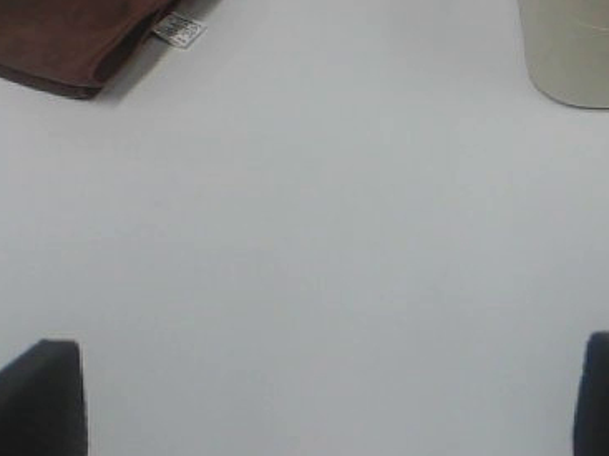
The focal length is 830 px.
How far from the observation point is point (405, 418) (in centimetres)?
36.1

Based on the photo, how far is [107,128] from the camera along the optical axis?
464 millimetres

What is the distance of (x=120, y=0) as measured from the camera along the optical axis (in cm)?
52.4

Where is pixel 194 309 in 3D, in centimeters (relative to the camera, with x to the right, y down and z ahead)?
(-5.1, 3.8, 39.5)

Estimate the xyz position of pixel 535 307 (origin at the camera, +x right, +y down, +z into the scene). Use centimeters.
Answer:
(10.9, 3.8, 39.4)

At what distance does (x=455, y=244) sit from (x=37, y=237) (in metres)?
0.209

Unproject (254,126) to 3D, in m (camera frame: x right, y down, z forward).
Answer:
(-0.028, -0.057, 0.465)

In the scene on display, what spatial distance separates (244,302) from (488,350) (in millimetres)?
115

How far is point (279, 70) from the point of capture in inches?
19.40

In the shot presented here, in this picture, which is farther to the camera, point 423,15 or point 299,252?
point 423,15

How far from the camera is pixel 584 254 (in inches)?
16.19

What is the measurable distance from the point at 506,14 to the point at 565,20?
102mm

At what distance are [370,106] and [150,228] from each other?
0.145 meters

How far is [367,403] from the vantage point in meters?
0.366

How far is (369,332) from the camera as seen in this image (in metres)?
0.387

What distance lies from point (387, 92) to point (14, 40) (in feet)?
0.738

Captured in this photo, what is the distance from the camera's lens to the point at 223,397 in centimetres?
36.9

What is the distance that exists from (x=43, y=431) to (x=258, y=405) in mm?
266

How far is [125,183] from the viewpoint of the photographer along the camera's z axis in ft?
1.447

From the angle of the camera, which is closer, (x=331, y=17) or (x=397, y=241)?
(x=397, y=241)

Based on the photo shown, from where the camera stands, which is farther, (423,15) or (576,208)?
(423,15)
